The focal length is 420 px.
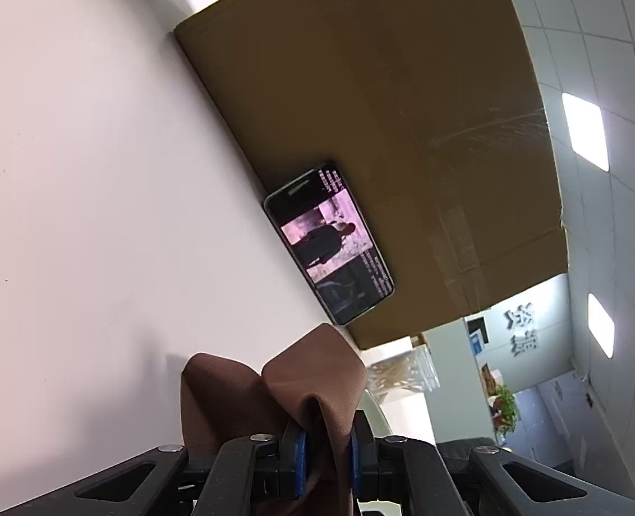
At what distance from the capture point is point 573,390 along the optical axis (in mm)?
5299

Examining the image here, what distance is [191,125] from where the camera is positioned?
0.951 ft

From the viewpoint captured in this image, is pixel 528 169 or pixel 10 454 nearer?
pixel 10 454

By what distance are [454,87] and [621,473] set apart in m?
6.09

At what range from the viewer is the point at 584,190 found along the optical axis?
3.67m

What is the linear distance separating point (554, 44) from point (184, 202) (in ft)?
13.12

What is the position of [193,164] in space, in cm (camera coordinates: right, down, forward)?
(-8.3, -6.4, 26.8)

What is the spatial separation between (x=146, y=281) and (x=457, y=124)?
31.5cm

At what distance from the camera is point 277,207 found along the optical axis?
376 mm

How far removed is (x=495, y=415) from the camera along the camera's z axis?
400.4 centimetres

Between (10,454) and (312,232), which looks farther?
(312,232)

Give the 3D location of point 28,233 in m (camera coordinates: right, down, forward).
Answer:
(-0.097, -0.012, 0.116)

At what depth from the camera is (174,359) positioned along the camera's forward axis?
16.8cm

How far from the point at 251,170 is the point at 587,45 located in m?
3.40

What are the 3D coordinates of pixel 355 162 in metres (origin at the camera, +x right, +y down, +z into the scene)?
(0.035, -0.091, 0.388)

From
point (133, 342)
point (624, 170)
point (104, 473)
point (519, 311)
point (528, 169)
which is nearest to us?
point (104, 473)

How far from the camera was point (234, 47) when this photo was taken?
0.33m

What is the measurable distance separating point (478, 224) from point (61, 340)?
403 mm

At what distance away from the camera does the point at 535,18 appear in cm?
303.6

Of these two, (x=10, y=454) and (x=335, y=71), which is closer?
(x=10, y=454)

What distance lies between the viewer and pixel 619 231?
320.4 cm

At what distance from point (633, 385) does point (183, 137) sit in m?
5.07

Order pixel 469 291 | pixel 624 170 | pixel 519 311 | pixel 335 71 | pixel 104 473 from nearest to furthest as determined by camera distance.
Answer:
pixel 104 473 < pixel 335 71 < pixel 469 291 < pixel 624 170 < pixel 519 311
